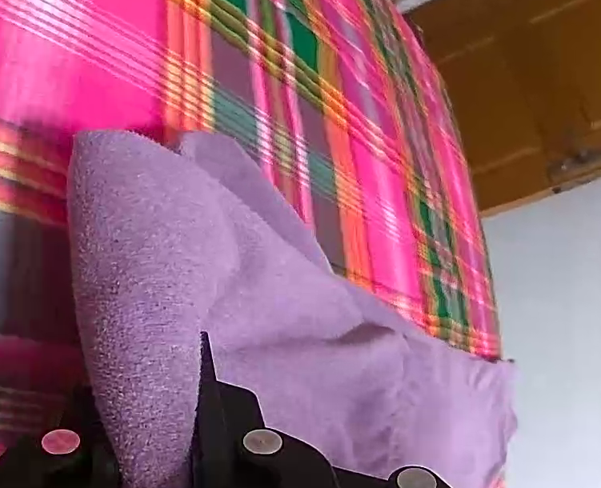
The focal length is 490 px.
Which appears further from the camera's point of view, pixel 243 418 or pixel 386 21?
pixel 386 21

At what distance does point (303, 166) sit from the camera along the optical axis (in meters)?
0.274

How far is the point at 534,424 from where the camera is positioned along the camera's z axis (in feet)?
4.367

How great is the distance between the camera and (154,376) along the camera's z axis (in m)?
0.085

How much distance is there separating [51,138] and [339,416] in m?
0.144

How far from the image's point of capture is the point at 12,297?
11.7 centimetres

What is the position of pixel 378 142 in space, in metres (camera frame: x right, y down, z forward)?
(0.066, -0.080, 0.393)

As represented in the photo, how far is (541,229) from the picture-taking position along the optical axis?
149.7 centimetres

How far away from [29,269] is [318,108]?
0.755 ft

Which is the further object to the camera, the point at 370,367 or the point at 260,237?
the point at 370,367

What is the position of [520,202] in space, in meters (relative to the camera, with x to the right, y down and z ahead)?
(0.652, -0.109, 1.341)

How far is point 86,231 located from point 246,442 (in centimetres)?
5.6

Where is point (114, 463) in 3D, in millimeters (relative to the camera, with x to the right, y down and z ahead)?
(-29, 37, 72)

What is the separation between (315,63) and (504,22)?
1.641 m

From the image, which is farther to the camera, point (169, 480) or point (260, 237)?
point (260, 237)

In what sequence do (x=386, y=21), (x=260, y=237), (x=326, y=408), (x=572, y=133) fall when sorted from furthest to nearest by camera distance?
(x=572, y=133)
(x=386, y=21)
(x=326, y=408)
(x=260, y=237)

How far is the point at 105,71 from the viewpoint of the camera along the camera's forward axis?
6.52 inches

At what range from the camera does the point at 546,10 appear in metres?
1.506

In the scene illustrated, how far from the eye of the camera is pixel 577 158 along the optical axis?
125.6 centimetres

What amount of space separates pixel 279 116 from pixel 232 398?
0.200 m

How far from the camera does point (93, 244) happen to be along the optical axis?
9.7 cm

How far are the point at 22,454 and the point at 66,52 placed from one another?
0.460 ft

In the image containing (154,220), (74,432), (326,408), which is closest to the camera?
(74,432)
